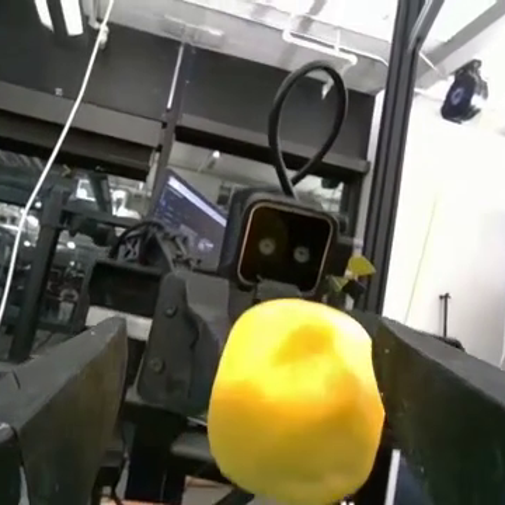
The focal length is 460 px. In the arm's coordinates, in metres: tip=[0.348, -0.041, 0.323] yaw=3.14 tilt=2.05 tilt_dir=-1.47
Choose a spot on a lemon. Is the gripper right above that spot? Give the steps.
Lemon: pixel (296, 400)
Where the gripper would land: (249, 369)
Offset right in the image ~ 0.011 m
Offset up in the image ~ -0.004 m
Image right, in the arm's axes = (cos(yaw), sin(yaw)) = (cos(3.14), sin(3.14)) = (-1.000, 0.002)
Image up, in the arm's axes = (-sin(yaw), cos(yaw)) = (-0.002, -1.000)
Move = offset right * image right + offset up * image up = 0.011 * (-1.000, 0.002) + (-0.004) * (-0.002, -1.000) = (-0.011, 0.004) m
New position = tip + move = (0.348, -0.041) + (-0.011, 0.004) = (0.337, -0.037) m
Distance to move = sqrt((-0.011)**2 + 0.004**2) = 0.012 m
Lined up (within 0.02 m)? 0.012 < 0.02, so yes
